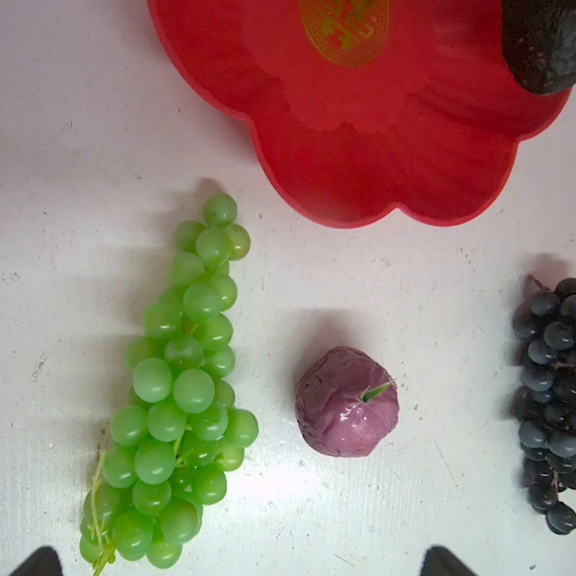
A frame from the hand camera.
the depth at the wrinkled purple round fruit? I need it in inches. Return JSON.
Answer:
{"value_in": 8.6}
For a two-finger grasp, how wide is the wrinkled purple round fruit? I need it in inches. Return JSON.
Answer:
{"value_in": 2.2}
